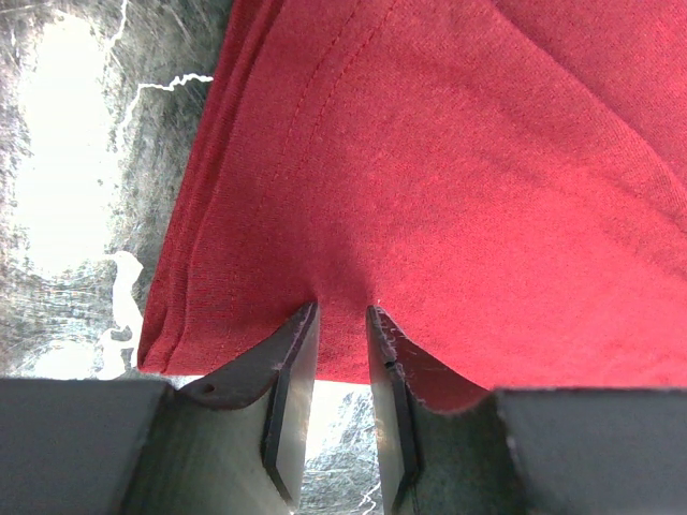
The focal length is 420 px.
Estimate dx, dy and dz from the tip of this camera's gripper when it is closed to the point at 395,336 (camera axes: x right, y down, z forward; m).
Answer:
(0.015, 0.001, -0.038)

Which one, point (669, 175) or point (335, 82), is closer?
point (335, 82)

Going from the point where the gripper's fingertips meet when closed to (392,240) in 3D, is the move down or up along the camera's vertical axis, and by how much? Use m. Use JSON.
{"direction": "up", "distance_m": 0.026}

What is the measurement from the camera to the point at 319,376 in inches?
6.69

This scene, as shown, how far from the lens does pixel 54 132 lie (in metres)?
0.100

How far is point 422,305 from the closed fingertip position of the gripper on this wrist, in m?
0.035

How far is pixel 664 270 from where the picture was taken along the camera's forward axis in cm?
19.2

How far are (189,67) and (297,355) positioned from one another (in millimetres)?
75

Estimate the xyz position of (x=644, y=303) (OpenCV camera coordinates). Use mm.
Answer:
(146, 20, 202)

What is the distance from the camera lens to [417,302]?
0.532 feet

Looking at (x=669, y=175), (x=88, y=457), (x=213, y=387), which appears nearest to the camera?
(x=88, y=457)

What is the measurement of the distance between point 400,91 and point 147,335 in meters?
0.108

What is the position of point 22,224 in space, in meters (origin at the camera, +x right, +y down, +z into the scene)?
(-0.085, -0.010, 0.109)

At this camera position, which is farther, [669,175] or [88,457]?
[669,175]

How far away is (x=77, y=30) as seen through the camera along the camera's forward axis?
0.299ft

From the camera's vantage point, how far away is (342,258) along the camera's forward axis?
0.142 m

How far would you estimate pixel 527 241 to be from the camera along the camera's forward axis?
161 mm

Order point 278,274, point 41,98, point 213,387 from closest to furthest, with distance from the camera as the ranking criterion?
point 213,387
point 41,98
point 278,274

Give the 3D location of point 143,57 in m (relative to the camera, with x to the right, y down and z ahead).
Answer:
(-0.047, -0.048, 0.097)

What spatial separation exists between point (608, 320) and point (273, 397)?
0.624ft

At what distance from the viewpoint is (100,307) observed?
128mm

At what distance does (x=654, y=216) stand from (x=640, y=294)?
0.045 m

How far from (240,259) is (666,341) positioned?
0.237m

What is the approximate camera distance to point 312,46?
103 mm

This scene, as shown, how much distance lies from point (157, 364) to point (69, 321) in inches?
1.19

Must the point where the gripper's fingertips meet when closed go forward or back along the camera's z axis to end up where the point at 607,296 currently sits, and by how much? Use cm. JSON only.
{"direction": "forward", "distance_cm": 4.2}

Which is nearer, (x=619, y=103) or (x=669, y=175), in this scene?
(x=619, y=103)
